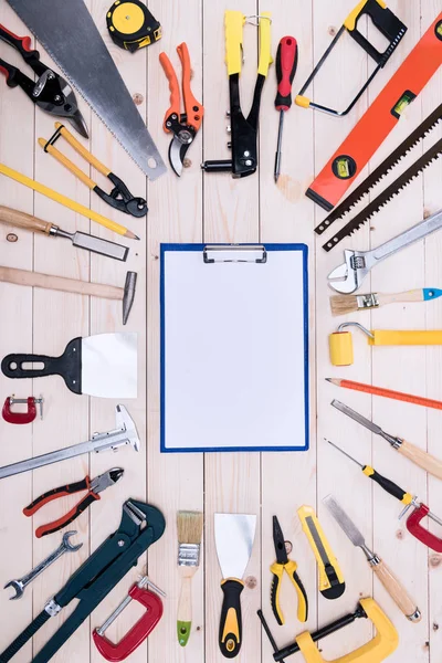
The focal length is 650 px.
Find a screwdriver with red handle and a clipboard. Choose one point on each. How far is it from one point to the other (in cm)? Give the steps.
Screwdriver with red handle: at (284, 87), depth: about 100.8 cm
Clipboard: at (233, 348), depth: about 101.4 cm
Difference in the image plane: about 41.0 cm
Depth difference = 101.4 - 100.8 = 0.6 cm
Straight-line distance = sqrt(difference in the image plane^2 + depth difference^2) = sqrt(41.0^2 + 0.6^2) = 41.0 cm
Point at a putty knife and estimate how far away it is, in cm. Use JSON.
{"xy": [232, 574], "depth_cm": 101.5}
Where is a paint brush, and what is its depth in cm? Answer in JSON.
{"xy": [187, 567], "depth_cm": 101.2}
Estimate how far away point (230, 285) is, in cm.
101.3
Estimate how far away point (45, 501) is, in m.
1.002
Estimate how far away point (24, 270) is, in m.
1.018
